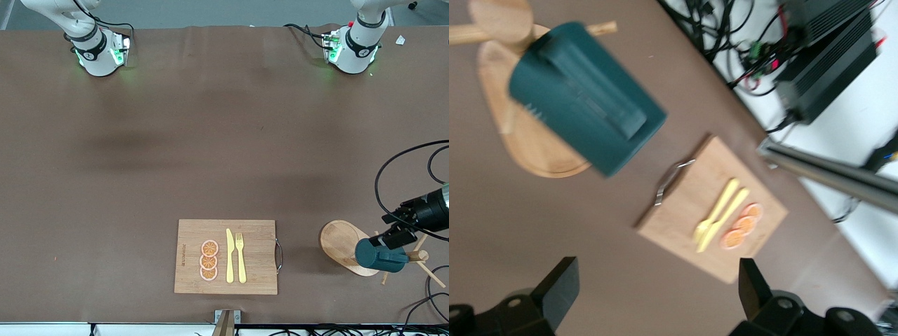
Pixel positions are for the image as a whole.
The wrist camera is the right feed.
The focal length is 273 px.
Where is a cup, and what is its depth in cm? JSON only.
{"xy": [582, 99], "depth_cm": 17.7}
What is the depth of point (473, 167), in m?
0.381
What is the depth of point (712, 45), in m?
0.481
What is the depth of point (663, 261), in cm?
59.2
